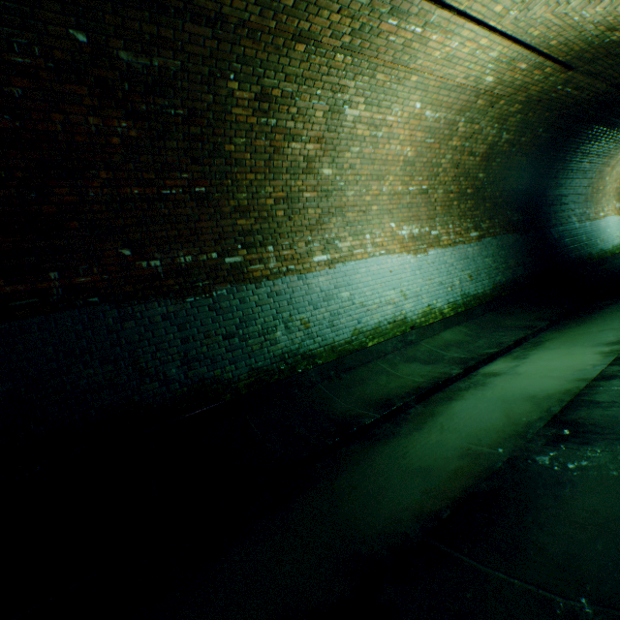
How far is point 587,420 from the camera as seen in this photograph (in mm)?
2490

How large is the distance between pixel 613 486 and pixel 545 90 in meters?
7.84

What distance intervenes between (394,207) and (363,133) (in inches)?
68.2

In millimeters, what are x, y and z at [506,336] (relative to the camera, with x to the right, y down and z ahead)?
(3886, 528, 6141)

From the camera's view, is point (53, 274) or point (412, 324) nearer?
point (53, 274)

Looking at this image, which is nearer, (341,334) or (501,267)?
(341,334)

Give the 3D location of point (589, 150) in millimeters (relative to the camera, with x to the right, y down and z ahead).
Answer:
(9650, -5502, 10703)

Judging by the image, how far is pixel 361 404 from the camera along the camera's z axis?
435 centimetres

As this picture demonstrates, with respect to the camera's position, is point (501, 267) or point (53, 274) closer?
point (53, 274)

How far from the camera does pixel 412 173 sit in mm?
6629

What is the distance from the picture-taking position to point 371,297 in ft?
19.9

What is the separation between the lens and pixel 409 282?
6.68 meters

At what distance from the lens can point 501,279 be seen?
28.1 feet

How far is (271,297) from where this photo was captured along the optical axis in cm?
499

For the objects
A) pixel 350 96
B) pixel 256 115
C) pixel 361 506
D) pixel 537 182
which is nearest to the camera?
pixel 361 506

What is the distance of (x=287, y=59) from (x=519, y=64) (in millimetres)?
4202

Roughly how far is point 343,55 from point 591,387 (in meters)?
4.93

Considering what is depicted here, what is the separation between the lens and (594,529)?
1.48 meters

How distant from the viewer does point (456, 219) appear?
308 inches

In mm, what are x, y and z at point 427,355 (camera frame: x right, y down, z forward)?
(2197, 841, 5785)

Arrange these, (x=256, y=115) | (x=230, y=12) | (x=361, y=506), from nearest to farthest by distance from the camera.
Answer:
(x=361, y=506) → (x=230, y=12) → (x=256, y=115)

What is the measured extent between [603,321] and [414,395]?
454cm

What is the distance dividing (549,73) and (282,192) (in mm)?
5549
